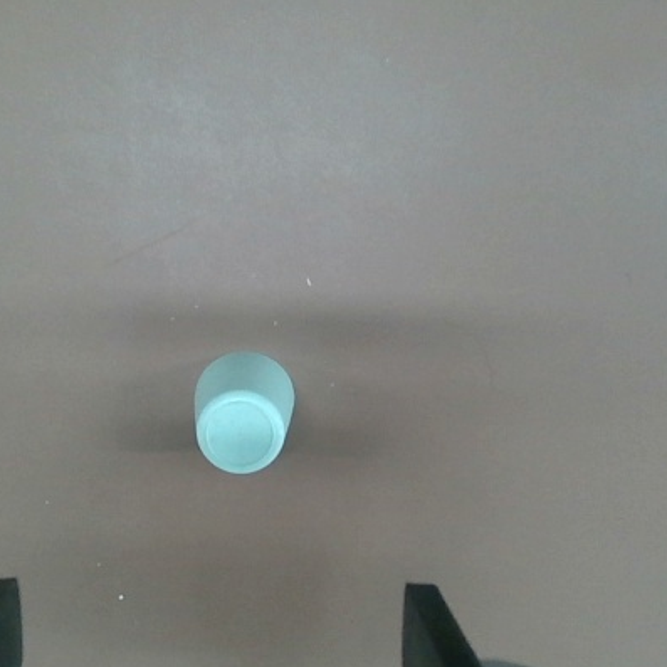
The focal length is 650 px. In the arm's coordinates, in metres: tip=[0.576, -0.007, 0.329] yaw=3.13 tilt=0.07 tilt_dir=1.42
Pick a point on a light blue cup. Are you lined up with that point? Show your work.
Light blue cup: at (244, 397)
Where the gripper would land: (245, 371)
Gap right in the picture: about 0.000 m
Gap up in the picture: about -0.010 m
Picture right, in the arm's axes = (cos(yaw), sin(yaw)) = (cos(3.13), sin(3.13)) = (-1.000, 0.012)
Picture up, in the arm's axes = (-sin(yaw), cos(yaw)) = (-0.012, -1.000)
Move = gap right * picture right + gap up * picture up = 0.000 * (-1.000, 0.012) + (-0.010) * (-0.012, -1.000) = (0.000, 0.010) m
Target = tip + move = (0.576, -0.007) + (0.000, 0.010) = (0.576, 0.003) m
Distance to move = sqrt(0.000^2 + 0.010^2) = 0.010 m
Lined up (within 0.02 m)? 0.010 < 0.02, so yes
